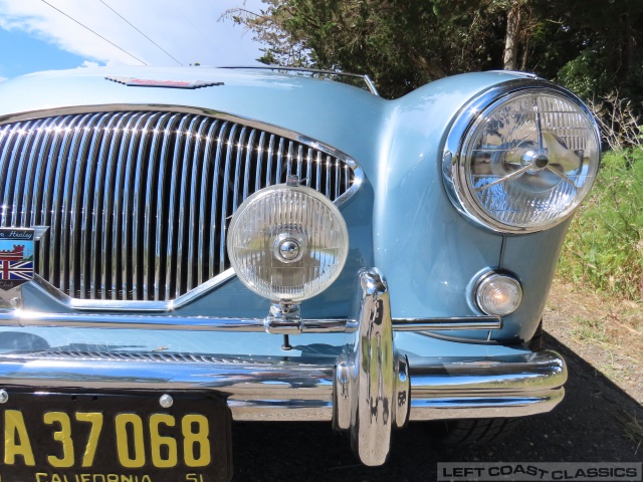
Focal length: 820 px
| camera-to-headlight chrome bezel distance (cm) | 94.9 |
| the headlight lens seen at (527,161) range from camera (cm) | 93.6 |
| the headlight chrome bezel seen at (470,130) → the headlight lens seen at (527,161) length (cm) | 7.5 |
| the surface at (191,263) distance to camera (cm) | 101.1 |
